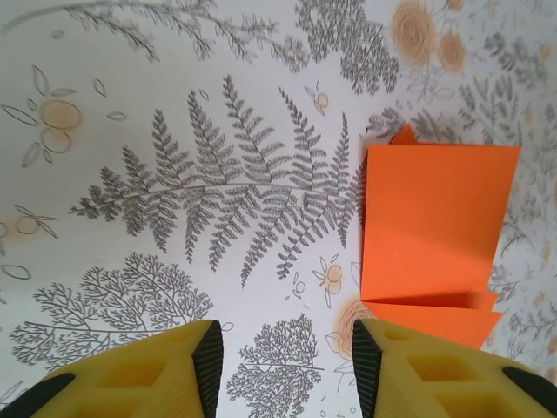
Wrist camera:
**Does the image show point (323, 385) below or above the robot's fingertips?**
below

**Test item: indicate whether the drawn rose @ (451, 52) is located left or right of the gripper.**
right

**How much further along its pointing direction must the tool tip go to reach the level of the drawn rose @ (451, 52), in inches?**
7.9 inches

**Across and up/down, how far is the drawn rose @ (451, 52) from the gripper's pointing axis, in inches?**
right: 4.7 inches and up: 2.7 inches

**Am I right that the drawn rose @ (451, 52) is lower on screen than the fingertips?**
no

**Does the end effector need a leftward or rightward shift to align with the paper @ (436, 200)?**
right

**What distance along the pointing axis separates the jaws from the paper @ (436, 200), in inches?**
4.6 inches

